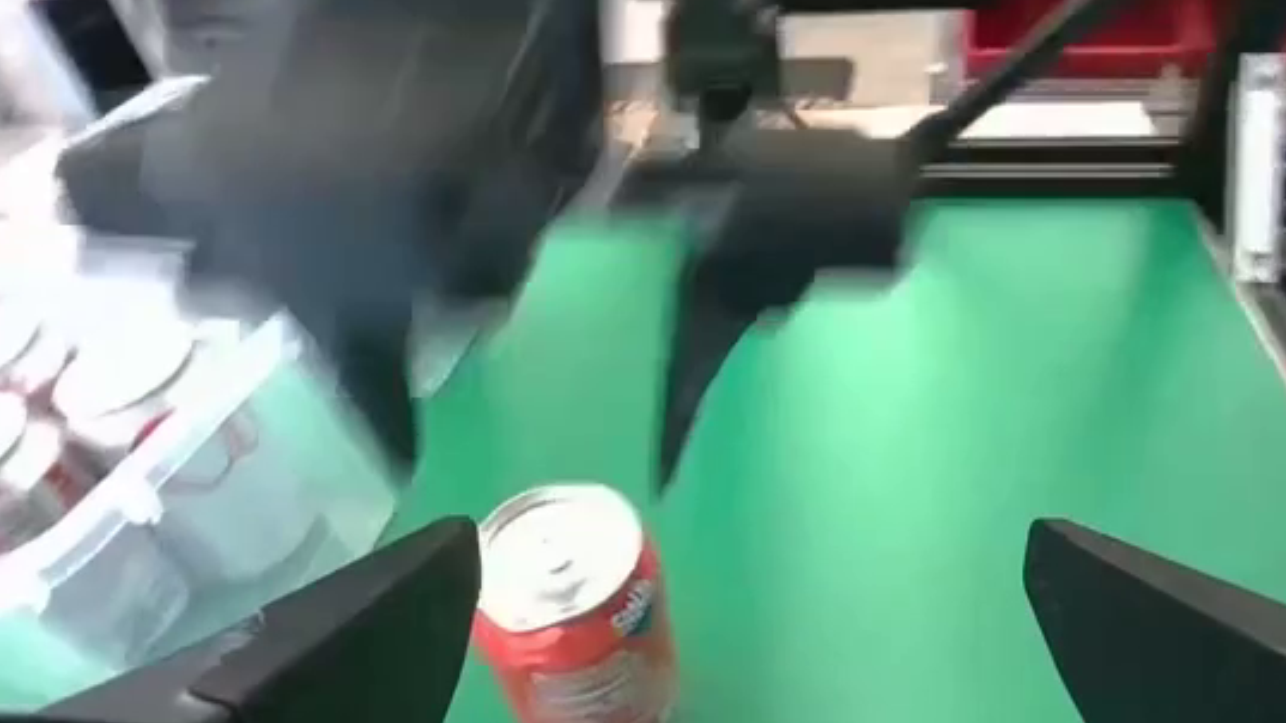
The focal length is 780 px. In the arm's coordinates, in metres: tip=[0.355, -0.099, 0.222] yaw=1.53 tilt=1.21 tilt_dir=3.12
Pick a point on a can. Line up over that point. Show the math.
Can: at (580, 635)
Spot straight below the gripper: below the picture
Offset right in the picture ≈ -0.047 m
Offset up in the picture ≈ 0.057 m
Picture right, in the arm's axes = (cos(yaw), sin(yaw)) = (cos(1.53), sin(1.53)) = (0.041, 0.999)
Picture up, in the arm's axes = (-sin(yaw), cos(yaw)) = (-0.999, 0.041)
Move = offset right * picture right + offset up * picture up = -0.047 * (0.041, 0.999) + 0.057 * (-0.999, 0.041) = (-0.059, -0.045) m
Goal = tip + move = (0.355, -0.099) + (-0.059, -0.045) = (0.296, -0.144) m
Distance to move = sqrt((-0.059)^2 + (-0.045)^2) = 0.074 m
Lined up to begin with (within 0.02 m)? 0.074 >= 0.02, so no
